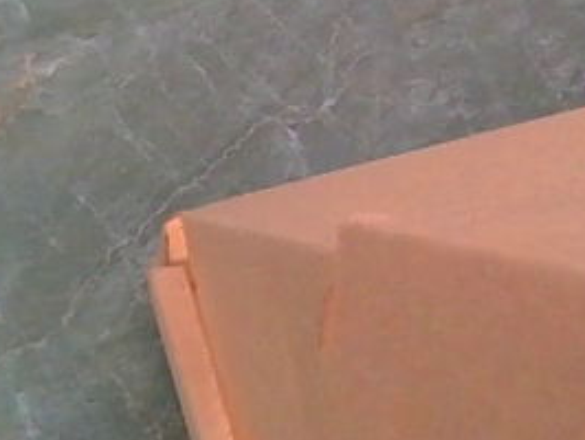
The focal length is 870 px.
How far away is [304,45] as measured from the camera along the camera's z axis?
225mm

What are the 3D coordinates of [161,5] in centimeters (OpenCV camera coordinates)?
(-3.3, -5.5, 22.0)

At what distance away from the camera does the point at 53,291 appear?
199mm

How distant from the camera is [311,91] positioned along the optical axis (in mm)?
223

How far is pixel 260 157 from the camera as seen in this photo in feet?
0.708

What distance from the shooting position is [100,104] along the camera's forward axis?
211 millimetres

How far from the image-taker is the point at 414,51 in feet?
0.759

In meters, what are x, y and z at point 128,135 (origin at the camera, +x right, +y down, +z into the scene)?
(-0.039, -0.021, 0.210)

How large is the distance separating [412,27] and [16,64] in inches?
4.05

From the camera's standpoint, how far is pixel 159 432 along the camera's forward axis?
196 millimetres

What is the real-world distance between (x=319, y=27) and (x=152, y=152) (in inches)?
2.22

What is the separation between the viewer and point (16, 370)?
193 millimetres

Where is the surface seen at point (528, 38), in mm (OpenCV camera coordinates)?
(67, -52, 240)

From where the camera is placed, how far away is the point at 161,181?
20.9 centimetres
